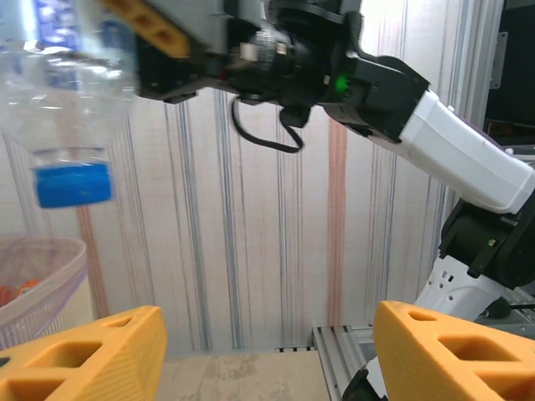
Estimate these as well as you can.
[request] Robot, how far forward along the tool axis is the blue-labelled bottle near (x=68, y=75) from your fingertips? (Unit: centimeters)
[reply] 12.5 cm.
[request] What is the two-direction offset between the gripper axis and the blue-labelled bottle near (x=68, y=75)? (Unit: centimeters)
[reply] Left 11.3 cm, up 5.4 cm.
